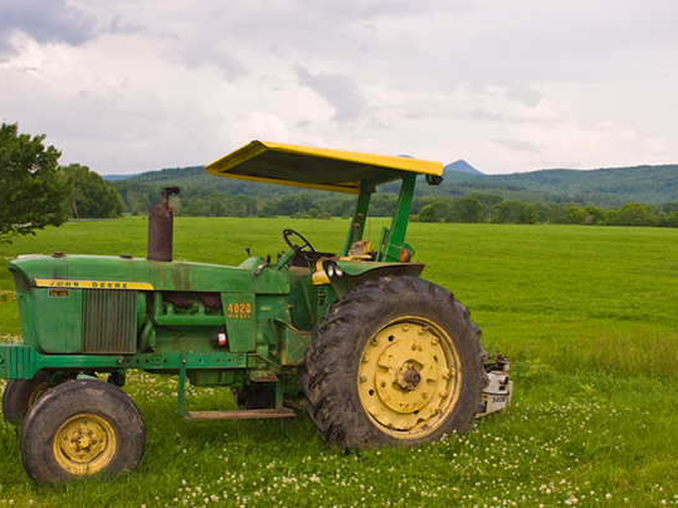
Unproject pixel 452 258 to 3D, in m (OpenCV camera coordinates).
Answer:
(7.43, 0.29, 41.05)

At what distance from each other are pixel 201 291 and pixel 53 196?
82.5 ft

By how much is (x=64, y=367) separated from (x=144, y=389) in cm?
275

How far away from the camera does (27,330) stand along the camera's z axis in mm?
4870

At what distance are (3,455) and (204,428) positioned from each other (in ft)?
5.64

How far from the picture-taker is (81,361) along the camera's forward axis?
15.9ft

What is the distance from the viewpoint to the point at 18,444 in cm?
493

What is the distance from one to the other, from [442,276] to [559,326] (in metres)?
16.0

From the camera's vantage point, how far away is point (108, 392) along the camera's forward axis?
453 cm

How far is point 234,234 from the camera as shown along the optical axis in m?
51.7

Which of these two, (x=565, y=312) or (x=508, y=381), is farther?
(x=565, y=312)

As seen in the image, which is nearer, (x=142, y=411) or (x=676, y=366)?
(x=142, y=411)

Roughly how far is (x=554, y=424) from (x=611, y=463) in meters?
1.06

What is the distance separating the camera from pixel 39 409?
4.31 metres

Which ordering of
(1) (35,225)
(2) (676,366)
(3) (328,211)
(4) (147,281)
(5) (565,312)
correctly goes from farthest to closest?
(1) (35,225)
(5) (565,312)
(3) (328,211)
(2) (676,366)
(4) (147,281)

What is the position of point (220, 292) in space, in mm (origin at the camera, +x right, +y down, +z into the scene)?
(-1029, 334, 5374)

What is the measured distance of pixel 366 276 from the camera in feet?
18.2

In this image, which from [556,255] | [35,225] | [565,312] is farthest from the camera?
[556,255]

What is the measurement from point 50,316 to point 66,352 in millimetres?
317

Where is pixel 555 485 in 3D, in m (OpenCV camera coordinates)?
(1.57, 1.68, 4.56)

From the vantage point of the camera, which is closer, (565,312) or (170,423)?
(170,423)

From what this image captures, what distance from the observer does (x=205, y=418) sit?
4924 mm

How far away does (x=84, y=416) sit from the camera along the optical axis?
14.6ft
